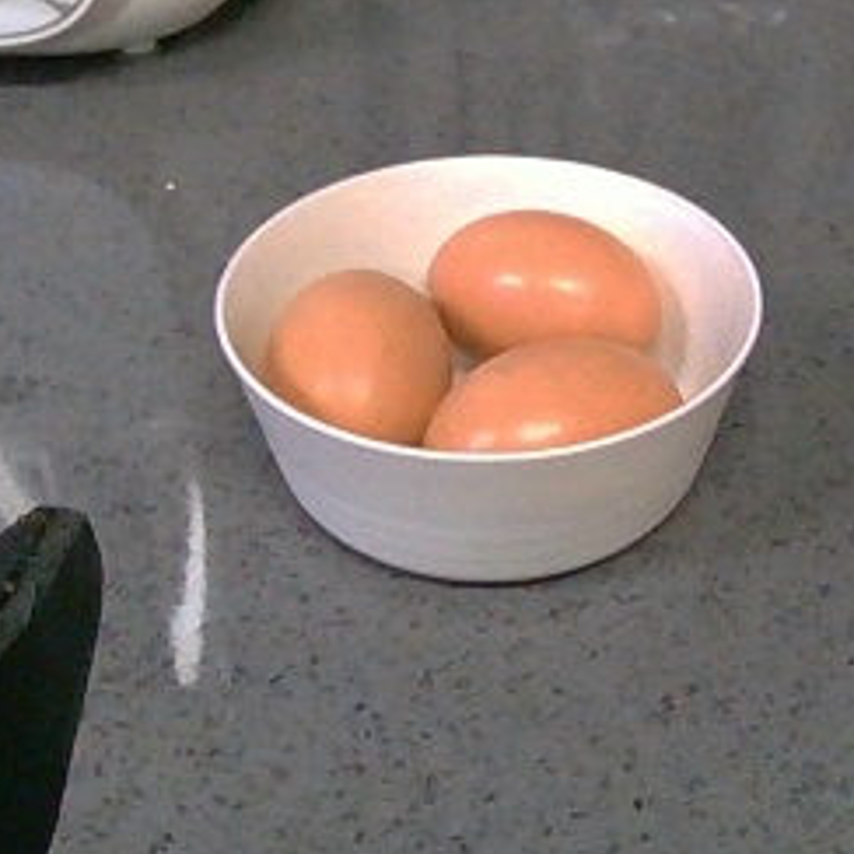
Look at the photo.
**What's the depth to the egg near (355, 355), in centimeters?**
30.0 centimeters

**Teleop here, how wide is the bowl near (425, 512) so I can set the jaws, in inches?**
4.3 inches

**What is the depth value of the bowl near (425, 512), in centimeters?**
27.6 centimeters

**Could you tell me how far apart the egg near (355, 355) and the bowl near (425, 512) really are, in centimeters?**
4.1 centimeters

